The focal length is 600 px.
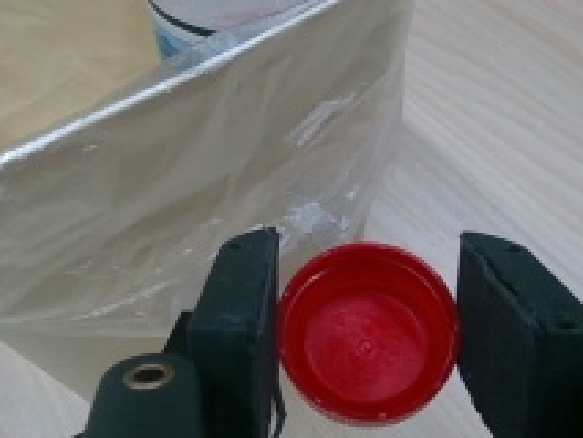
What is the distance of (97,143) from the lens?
11.9 cm

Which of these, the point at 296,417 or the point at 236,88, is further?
the point at 296,417

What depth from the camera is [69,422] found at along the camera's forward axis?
22.9cm

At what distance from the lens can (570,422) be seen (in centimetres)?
7.3

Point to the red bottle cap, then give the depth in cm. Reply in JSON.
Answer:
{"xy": [368, 351], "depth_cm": 9.7}

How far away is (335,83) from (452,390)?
0.445 ft

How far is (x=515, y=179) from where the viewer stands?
0.929 ft

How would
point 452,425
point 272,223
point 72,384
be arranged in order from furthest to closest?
point 452,425 → point 72,384 → point 272,223

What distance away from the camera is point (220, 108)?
133mm

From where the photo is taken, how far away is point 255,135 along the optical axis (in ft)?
0.486

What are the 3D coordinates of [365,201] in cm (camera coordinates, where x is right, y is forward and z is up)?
(2.3, 18.4, 0.6)

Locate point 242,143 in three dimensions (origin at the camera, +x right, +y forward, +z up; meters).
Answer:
(-0.012, 0.147, 0.018)

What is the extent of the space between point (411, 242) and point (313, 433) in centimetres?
9.6

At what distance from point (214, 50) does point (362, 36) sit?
0.130 feet

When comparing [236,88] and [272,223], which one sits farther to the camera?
[272,223]

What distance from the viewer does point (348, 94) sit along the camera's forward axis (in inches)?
6.17

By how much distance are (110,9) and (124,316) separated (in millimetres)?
168

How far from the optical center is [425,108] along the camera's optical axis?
315mm
